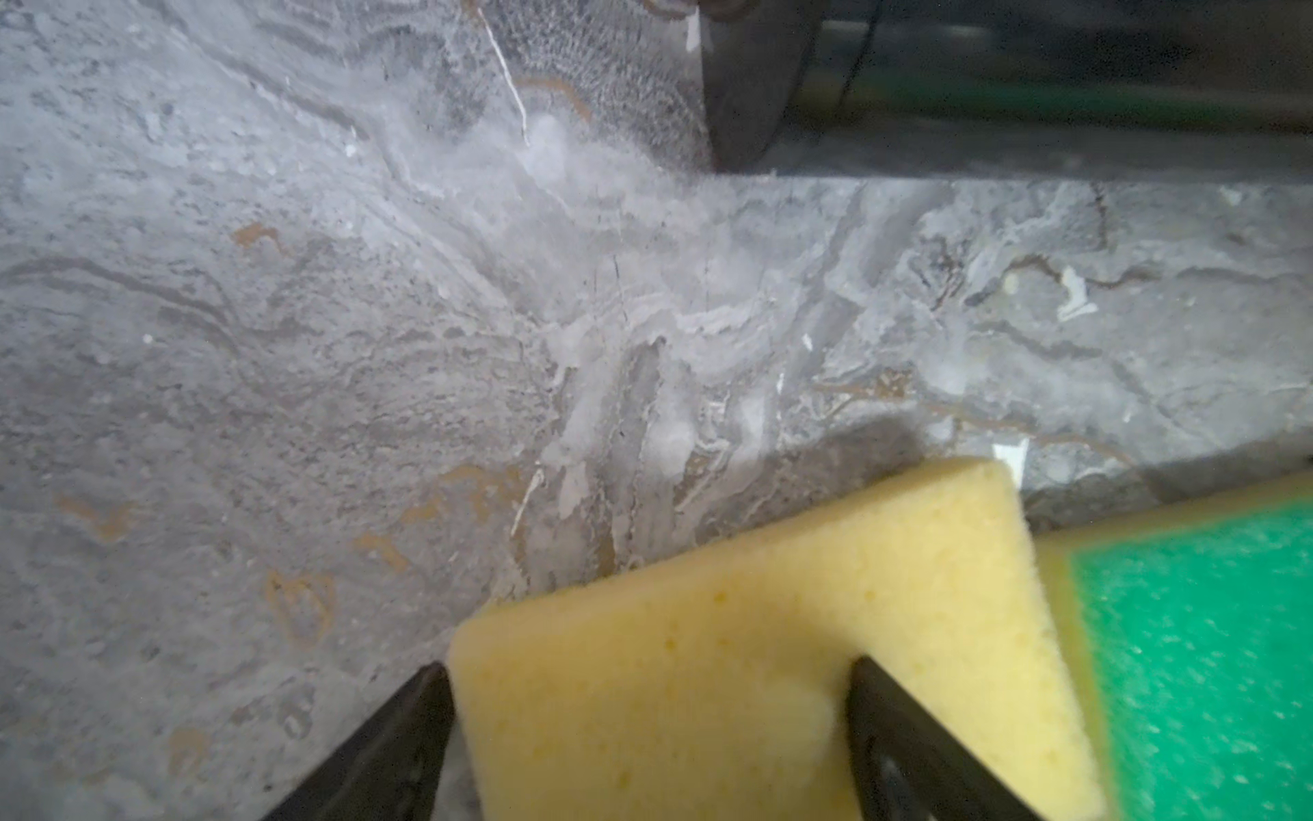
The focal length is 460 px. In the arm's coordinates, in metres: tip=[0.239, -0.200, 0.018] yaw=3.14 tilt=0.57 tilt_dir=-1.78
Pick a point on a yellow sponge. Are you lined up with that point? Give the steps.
Yellow sponge: at (650, 691)
Where the gripper would land: (645, 680)
Error right in the picture ≈ 0.000 m
Error up in the picture ≈ 0.002 m
Picture right, in the arm's axes = (cos(yaw), sin(yaw)) = (cos(3.14), sin(3.14)) = (-1.000, 0.002)
Picture up, in the arm's axes = (-sin(yaw), cos(yaw)) = (-0.002, -1.000)
Move = error right · picture right + error up · picture up = 0.000 · (-1.000, 0.002) + 0.002 · (-0.002, -1.000) = (0.000, -0.002) m
Goal = tip + move = (0.239, -0.200) + (0.000, -0.002) = (0.239, -0.202) m
Length of the move = √(0.000² + (-0.002)²) = 0.002 m
Lined up (within 0.02 m)? 0.002 < 0.02, so yes
